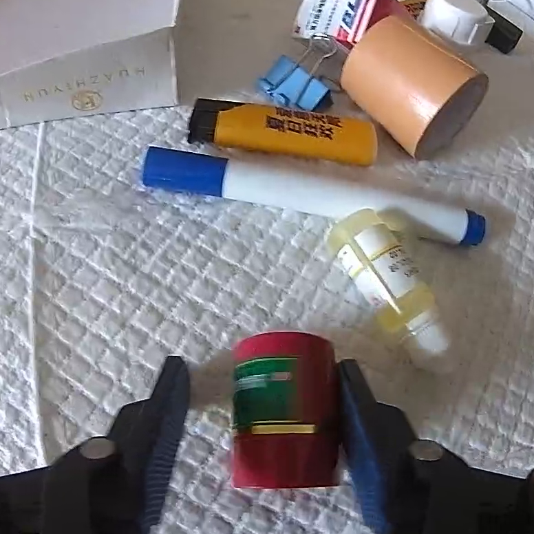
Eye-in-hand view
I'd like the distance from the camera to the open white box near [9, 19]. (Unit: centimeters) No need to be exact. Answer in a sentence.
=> The open white box near [9, 19] sits 19 centimeters from the camera.
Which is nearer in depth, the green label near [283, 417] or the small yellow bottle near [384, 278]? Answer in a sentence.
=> Of the green label near [283, 417] and the small yellow bottle near [384, 278], the lower depth value goes to the green label.
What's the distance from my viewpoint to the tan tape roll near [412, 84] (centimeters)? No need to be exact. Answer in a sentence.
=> The camera sees the tan tape roll near [412, 84] at a depth of 14 centimeters.
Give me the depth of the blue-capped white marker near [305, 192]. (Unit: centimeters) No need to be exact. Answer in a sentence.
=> In camera coordinates, the blue-capped white marker near [305, 192] has a depth of 14 centimeters.
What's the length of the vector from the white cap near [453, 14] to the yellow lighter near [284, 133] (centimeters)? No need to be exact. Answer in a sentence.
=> The Euclidean distance from the white cap near [453, 14] to the yellow lighter near [284, 133] measures 10 centimeters.
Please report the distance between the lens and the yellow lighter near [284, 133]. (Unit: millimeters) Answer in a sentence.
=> Measured from the camera, the yellow lighter near [284, 133] is 147 millimeters away.
